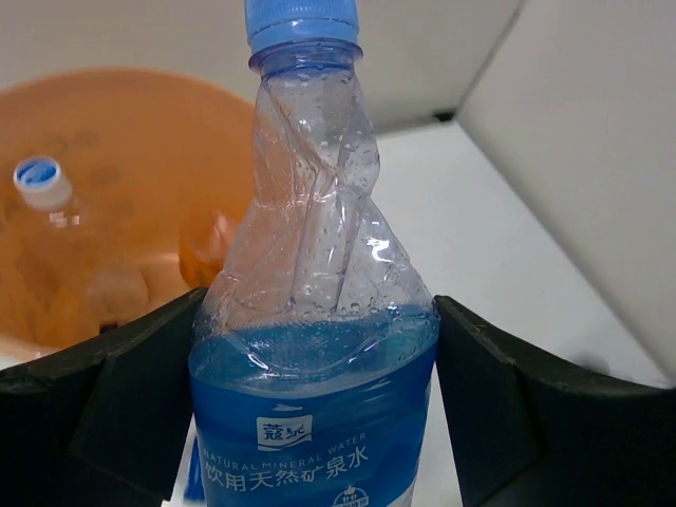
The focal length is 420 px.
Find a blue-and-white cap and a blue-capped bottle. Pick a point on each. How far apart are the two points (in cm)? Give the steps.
Blue-and-white cap: pixel (276, 21), depth ~ 10.2 cm
Blue-capped bottle: pixel (318, 322), depth ~ 9.6 cm
Gap in the image plane ~ 7.4 cm
Depth gap = 10.2 - 9.6 = 0.6 cm
Total distance = sqrt(gap in the image plane**2 + depth gap**2) = sqrt(7.4**2 + 0.6**2) = 7.4 cm
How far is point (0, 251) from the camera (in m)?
0.30
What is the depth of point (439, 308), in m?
0.13
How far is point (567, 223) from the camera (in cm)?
69.9
